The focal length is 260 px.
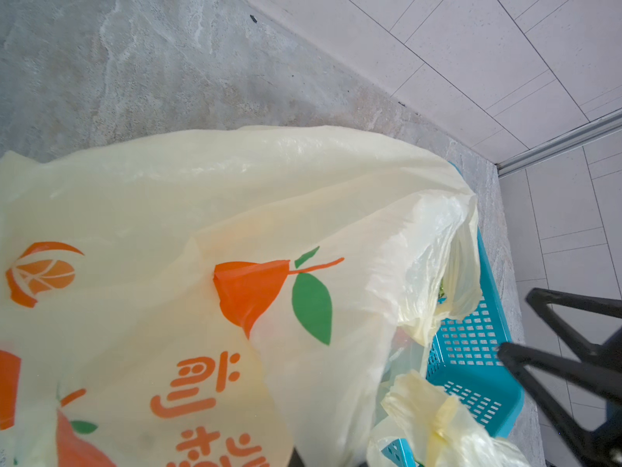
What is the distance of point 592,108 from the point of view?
0.57m

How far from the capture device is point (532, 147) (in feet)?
2.27

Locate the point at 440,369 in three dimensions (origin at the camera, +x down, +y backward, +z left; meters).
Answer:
(0.220, -0.428, -0.224)

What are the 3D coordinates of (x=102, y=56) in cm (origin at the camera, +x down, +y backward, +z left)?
(-16.6, -28.2, 20.8)

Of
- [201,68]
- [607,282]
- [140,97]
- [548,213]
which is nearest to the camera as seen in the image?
[140,97]

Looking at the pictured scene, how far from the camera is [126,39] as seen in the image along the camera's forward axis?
29.7 cm

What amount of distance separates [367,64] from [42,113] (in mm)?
469

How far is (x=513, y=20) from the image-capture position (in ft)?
1.39

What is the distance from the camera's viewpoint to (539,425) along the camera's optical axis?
1.891 ft

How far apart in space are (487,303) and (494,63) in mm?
425

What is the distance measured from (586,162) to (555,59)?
313 mm

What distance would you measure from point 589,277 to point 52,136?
990mm

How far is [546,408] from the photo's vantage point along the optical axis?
150 millimetres

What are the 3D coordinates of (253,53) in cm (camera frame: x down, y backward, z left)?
(-23.5, -38.0, 8.0)

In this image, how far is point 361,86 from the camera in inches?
19.58

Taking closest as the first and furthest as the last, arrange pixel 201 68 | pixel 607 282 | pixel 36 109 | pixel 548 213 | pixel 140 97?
pixel 36 109, pixel 140 97, pixel 201 68, pixel 607 282, pixel 548 213

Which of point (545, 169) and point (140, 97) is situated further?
point (545, 169)

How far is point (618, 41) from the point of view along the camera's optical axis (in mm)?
440

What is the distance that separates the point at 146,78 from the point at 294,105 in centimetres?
18.3

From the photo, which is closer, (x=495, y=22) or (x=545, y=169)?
(x=495, y=22)

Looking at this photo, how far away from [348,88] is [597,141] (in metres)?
0.66

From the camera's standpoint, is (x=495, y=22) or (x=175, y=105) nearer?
(x=175, y=105)

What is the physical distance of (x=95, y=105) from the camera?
26.8 centimetres
